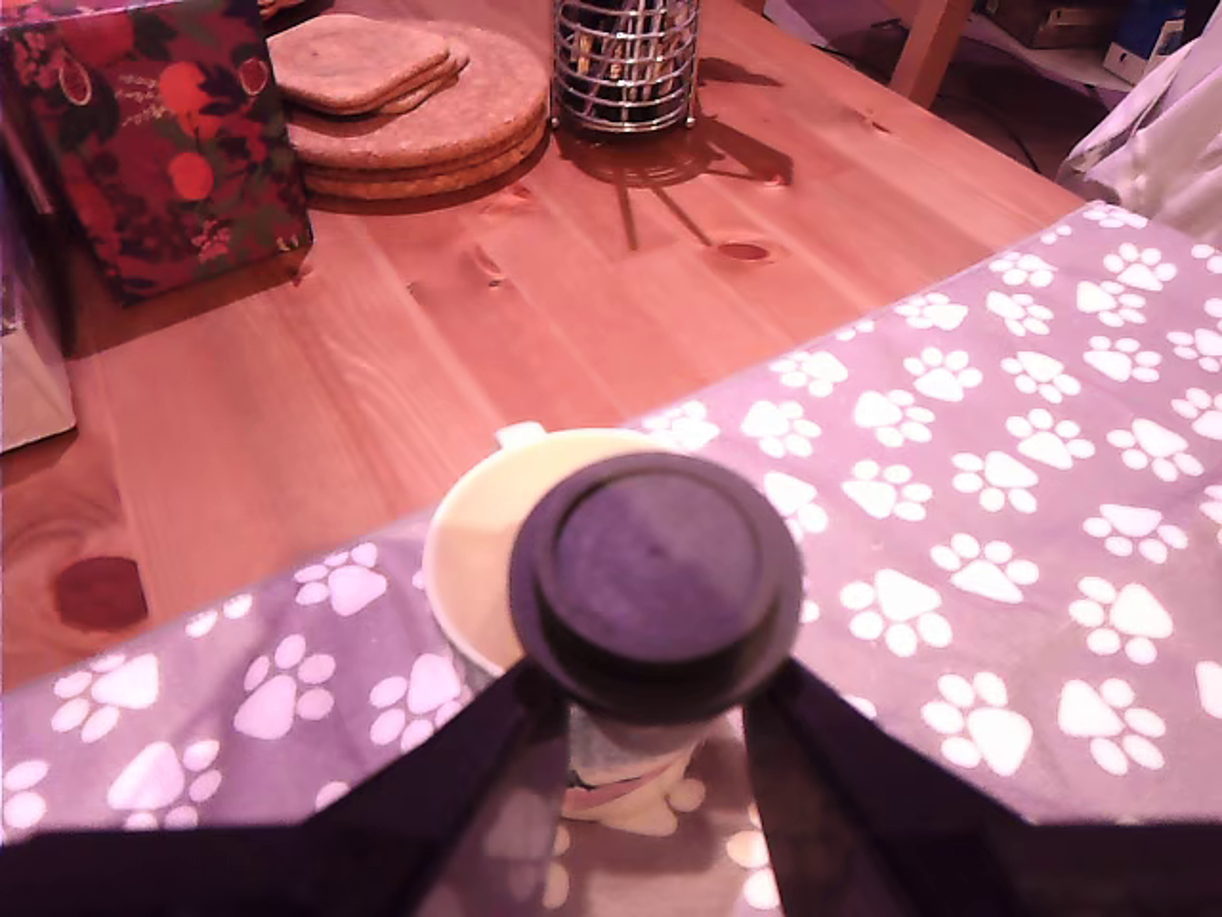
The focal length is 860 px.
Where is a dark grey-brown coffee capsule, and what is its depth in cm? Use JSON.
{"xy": [653, 575], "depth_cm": 9.9}
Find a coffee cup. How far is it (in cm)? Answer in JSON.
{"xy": [478, 556], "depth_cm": 22.6}
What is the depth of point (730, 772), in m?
0.250
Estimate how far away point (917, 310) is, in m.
0.408
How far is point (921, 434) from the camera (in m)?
0.350
